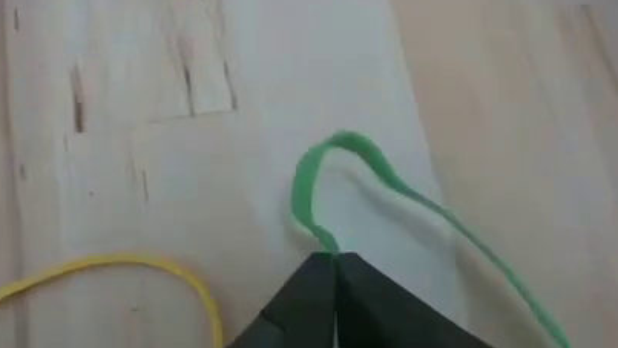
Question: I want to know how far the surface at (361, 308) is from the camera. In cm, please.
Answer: Looks like 8.1cm.

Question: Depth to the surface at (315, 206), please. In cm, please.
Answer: 11.9cm or so.

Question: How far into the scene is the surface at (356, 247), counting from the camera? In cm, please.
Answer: Around 11.7cm.

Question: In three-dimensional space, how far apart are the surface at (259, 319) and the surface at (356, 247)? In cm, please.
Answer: Roughly 4.8cm in a straight line.

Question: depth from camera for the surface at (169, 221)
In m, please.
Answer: Depth: 0.114m.

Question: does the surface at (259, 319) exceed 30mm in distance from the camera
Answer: yep

